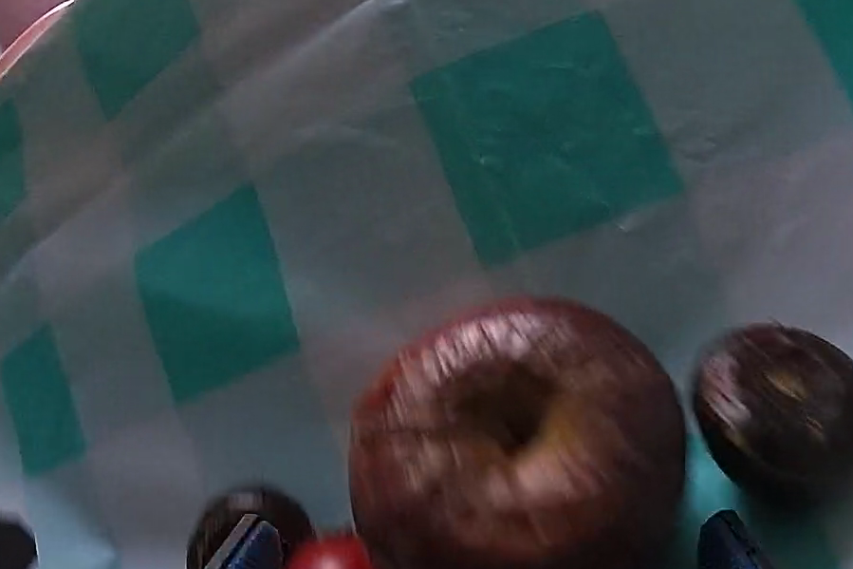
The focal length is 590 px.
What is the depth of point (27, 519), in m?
0.190
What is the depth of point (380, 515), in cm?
9.6
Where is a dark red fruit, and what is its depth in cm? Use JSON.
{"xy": [780, 402], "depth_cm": 10.4}
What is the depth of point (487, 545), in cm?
8.9
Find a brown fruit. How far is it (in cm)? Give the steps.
Pixel: (522, 445)
Edge pixels: (349, 462), (684, 462)
Size in pixels = 684 - 349 = 335 px
Physical size ~ 5.9 cm
Depth = focal length * physical size / size in pixels = 590 * 5.9 / 335 = 10.4 cm
